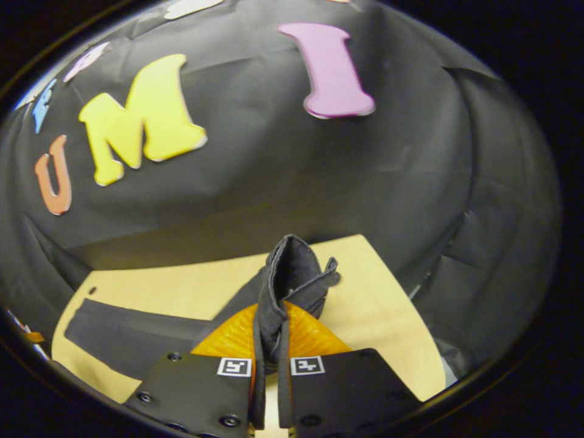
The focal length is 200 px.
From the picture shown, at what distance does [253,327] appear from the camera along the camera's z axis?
0.318ft

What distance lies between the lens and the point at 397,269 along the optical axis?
0.577m

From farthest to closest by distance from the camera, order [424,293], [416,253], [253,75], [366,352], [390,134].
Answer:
[424,293], [416,253], [390,134], [253,75], [366,352]

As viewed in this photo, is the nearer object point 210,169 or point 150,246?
point 210,169

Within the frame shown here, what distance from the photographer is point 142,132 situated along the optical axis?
0.312 meters

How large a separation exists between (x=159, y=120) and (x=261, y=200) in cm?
33.0

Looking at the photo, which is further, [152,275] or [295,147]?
[152,275]

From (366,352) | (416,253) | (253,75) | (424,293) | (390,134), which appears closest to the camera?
(366,352)

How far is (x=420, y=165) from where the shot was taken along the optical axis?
451mm

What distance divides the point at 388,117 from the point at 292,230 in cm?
42.7

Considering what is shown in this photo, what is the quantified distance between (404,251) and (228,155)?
23.07 inches

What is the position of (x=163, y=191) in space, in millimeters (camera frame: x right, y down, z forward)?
(-291, -74, 380)

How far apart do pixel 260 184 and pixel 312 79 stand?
30.5 centimetres

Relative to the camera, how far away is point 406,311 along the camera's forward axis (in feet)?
0.963

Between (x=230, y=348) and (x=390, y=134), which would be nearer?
(x=230, y=348)

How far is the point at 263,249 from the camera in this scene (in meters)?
0.534

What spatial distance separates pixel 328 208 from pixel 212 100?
40.2 cm

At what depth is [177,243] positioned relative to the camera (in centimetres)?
46.6

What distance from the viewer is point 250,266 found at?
1.640ft

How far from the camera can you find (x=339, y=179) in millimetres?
455

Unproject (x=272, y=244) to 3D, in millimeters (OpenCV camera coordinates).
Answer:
(-53, 77, 526)

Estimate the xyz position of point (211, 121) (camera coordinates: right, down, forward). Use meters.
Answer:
(-0.160, -0.231, 0.337)

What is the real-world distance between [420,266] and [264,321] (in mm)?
732
